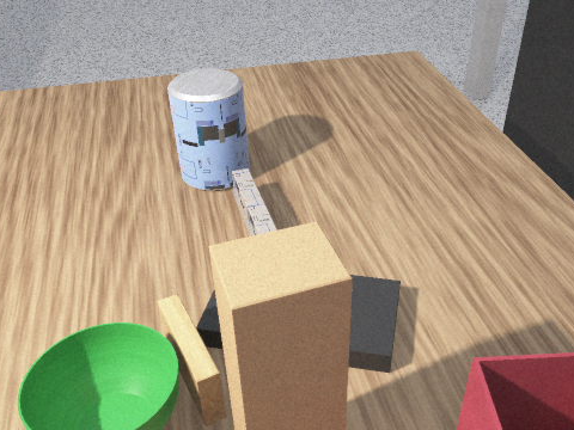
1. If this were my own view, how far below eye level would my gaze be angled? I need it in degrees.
37 deg
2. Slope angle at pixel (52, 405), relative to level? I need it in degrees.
58 deg
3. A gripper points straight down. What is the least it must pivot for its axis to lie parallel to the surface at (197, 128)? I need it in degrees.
0 deg
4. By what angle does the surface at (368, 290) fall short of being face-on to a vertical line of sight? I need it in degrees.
0 deg
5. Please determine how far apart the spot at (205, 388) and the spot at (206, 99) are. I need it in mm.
291 millimeters
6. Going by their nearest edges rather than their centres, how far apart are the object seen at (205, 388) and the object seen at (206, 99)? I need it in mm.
201 millimeters
